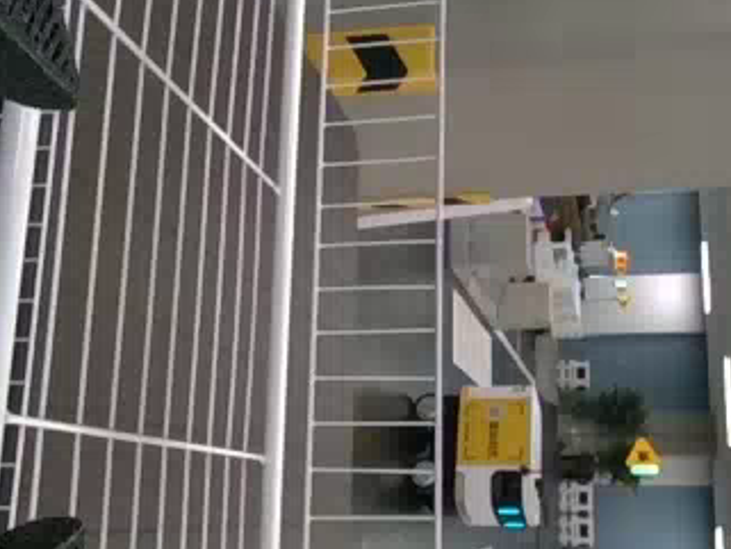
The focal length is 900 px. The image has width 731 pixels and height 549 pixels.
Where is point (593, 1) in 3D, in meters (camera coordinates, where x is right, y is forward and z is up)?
(0.418, 1.640, 0.502)

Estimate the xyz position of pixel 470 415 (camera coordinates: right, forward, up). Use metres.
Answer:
(0.561, 4.748, -0.757)

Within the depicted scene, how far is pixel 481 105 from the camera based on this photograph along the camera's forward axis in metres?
1.846

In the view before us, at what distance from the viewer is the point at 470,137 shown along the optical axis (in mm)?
1996

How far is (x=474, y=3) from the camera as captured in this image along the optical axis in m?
1.712

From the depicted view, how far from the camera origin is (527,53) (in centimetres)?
165.5

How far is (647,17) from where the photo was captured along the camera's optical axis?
1.600m

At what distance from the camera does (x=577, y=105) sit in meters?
1.823

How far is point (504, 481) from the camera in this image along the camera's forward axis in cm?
462.0

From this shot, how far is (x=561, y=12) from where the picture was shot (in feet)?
5.421

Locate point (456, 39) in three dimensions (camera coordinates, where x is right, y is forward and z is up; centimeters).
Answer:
(17.3, 170.3, 44.2)

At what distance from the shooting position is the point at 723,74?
65.90 inches
